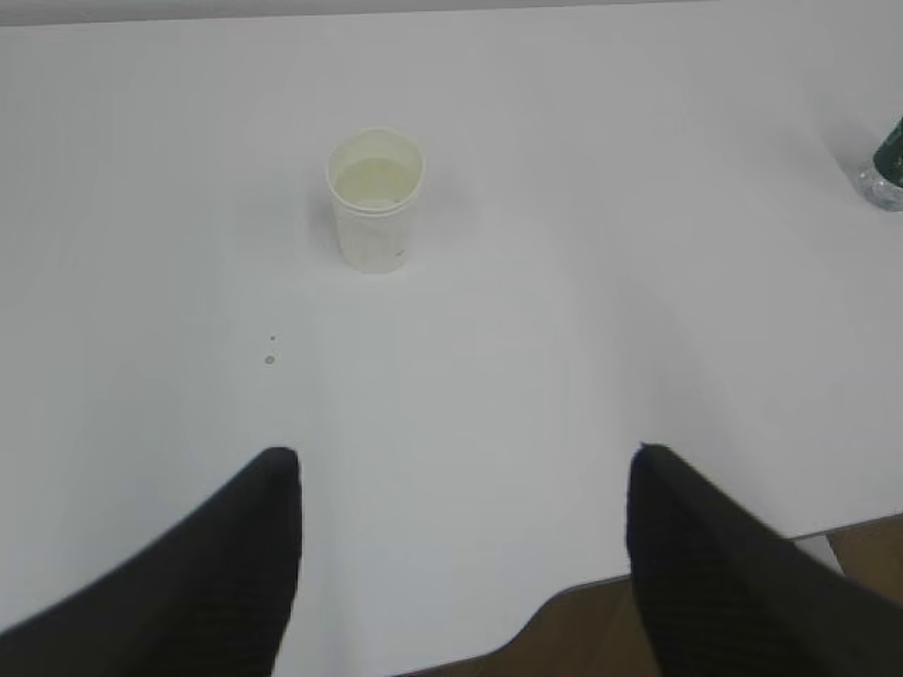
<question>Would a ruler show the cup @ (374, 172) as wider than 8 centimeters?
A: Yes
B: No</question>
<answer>B: No</answer>
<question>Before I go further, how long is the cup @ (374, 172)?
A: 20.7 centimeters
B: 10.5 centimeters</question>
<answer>B: 10.5 centimeters</answer>
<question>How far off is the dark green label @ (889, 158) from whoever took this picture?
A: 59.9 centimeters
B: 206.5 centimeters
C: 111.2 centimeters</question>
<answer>A: 59.9 centimeters</answer>
